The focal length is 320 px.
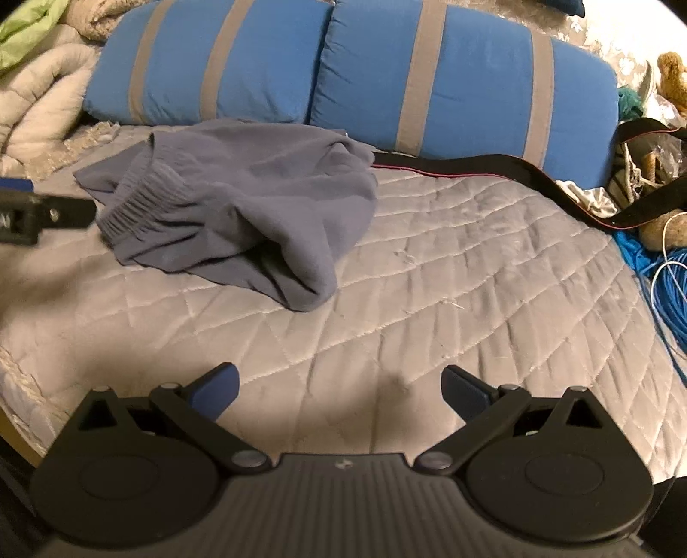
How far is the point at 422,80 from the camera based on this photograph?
0.43 metres

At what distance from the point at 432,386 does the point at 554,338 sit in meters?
0.12

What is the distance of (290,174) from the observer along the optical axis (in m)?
0.32

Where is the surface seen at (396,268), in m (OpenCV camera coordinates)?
(0.044, -0.018, 0.257)

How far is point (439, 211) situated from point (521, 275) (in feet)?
0.44

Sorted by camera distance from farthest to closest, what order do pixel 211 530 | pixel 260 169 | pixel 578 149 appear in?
pixel 578 149, pixel 260 169, pixel 211 530

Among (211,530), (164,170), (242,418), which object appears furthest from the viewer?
(164,170)

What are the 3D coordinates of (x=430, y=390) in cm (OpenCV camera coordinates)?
(5.1, 5.7, 17.2)

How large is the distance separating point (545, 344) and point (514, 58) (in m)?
0.49

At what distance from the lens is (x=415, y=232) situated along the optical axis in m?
0.31

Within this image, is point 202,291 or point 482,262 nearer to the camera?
point 202,291

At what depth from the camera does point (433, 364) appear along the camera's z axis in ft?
0.61

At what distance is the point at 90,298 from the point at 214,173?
0.21m

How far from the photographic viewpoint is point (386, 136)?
1.607 feet

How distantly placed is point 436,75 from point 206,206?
44.6 cm

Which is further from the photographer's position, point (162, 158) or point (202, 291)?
point (162, 158)

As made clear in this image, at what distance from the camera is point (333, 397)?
0.539ft

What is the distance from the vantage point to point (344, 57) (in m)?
0.44

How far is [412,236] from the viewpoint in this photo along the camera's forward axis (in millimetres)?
306

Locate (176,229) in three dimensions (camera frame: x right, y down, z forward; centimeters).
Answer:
(-12.1, -4.5, 20.7)

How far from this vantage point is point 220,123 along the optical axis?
0.38 m

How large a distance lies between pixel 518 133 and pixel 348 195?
1.204 feet

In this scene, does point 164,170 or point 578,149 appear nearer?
point 164,170
